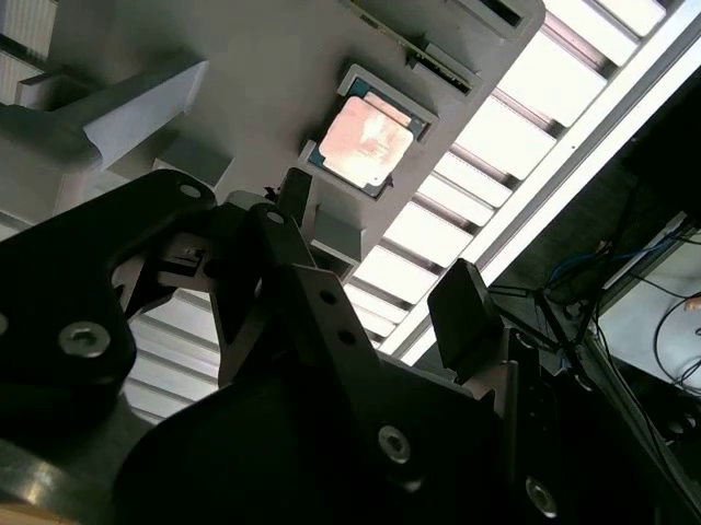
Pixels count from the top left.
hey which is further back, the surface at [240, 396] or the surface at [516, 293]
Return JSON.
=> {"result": "surface at [516, 293]"}
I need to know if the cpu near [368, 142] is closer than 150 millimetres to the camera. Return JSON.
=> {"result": false}
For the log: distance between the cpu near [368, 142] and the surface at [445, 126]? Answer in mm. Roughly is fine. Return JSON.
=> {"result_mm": 47}
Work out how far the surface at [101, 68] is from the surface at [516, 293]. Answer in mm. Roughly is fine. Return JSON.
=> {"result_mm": 1220}
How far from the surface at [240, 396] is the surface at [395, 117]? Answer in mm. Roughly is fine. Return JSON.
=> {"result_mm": 201}
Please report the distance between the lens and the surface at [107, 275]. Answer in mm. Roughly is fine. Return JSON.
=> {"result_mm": 73}
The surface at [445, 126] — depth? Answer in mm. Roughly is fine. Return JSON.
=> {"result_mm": 251}
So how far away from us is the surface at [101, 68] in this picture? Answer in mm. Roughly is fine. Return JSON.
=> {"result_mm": 239}
